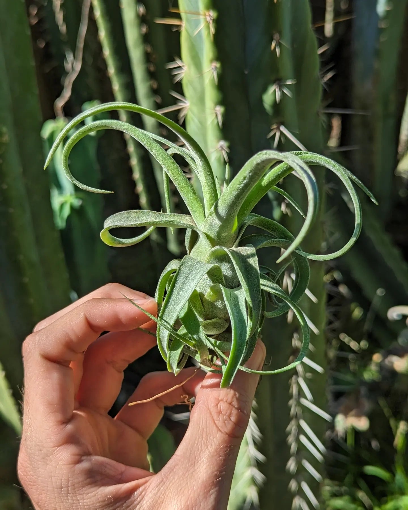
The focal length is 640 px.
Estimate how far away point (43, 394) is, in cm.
28.6
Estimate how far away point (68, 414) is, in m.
0.288
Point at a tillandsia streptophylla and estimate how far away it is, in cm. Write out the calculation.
Pixel: (219, 245)
Opposite edges: (135, 105), (282, 370)
Size in the image = √((282 - 135)² + (370 - 105)²) = 303 px
Physical size ≈ 11.3 cm
Distance = focal length × physical size / size in the image = 640 × 11.3 / 303 = 23.9 cm
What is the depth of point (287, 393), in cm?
34.9
